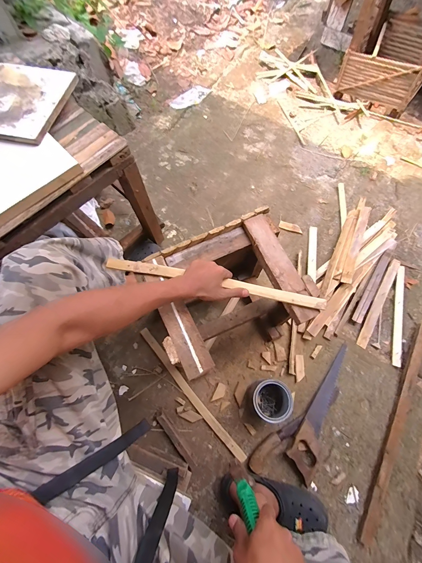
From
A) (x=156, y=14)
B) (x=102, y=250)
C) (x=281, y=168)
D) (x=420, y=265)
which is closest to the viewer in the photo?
(x=102, y=250)

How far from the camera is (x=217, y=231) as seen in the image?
62.4 cm

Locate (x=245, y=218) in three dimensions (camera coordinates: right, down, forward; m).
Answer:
(0.088, -0.161, 0.632)

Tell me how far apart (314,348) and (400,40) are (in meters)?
1.658

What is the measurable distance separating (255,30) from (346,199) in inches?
53.76

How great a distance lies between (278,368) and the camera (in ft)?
2.699

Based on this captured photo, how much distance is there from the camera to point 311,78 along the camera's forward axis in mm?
1384

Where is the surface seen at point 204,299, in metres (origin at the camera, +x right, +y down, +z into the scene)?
(-0.013, 0.037, 0.521)

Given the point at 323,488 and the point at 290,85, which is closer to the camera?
the point at 323,488

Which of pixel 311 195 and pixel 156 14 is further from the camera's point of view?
pixel 156 14

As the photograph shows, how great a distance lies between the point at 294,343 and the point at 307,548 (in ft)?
1.583

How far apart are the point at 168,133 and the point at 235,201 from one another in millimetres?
536

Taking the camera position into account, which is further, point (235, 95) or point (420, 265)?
point (235, 95)

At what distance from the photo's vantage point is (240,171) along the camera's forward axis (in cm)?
115.3

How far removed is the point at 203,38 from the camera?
1531mm

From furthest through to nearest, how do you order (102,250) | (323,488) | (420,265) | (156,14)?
(156,14)
(420,265)
(323,488)
(102,250)

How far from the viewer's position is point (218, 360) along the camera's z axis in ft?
2.777

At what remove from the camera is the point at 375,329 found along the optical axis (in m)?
0.898

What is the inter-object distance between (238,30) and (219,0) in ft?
1.047

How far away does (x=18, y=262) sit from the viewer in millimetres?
390

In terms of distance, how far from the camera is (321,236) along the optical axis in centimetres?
101.7

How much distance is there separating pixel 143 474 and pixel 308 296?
0.522 m

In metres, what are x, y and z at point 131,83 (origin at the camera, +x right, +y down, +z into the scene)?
(-0.433, -1.083, 1.358)
